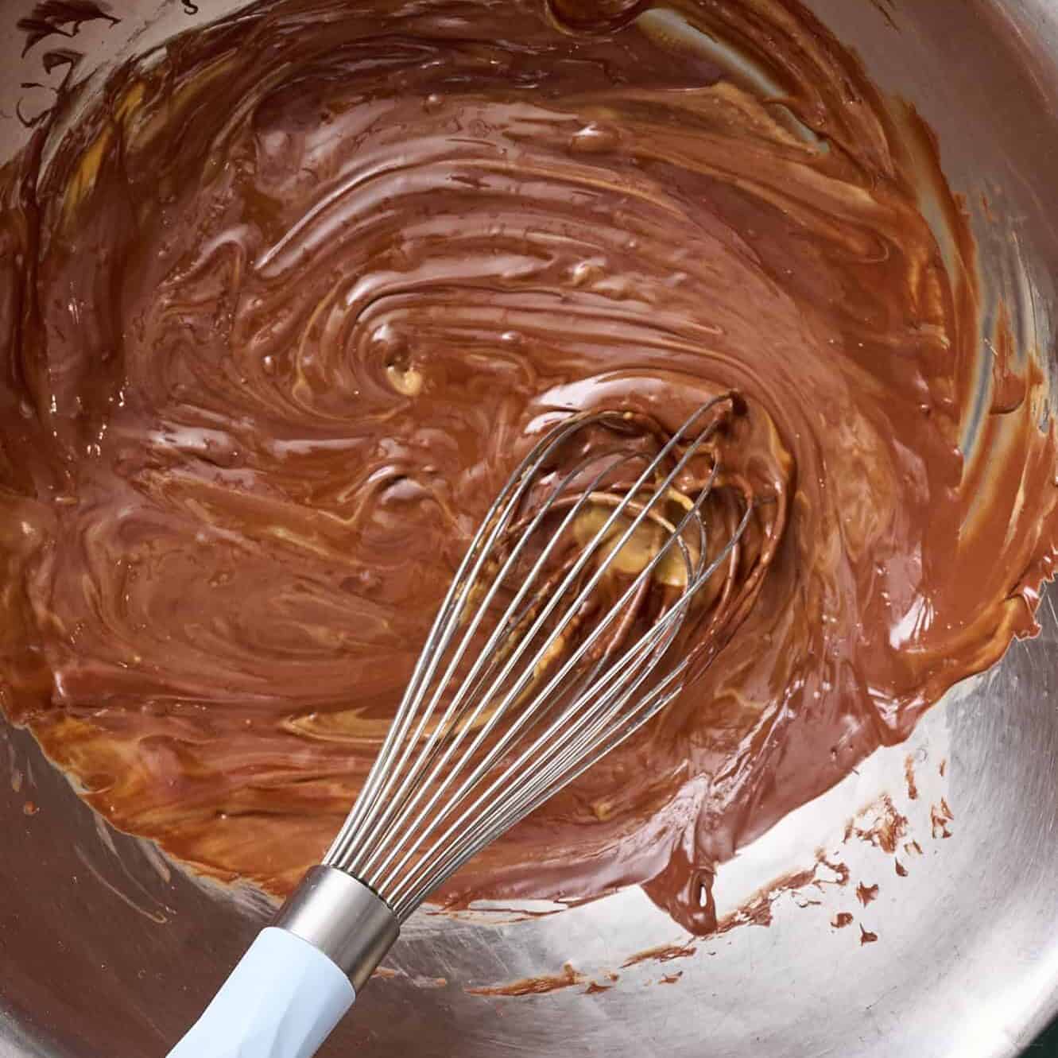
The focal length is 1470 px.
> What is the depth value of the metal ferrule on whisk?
Roughly 0.343m from the viewpoint.
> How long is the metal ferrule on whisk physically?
Around 0.026m, longest side.
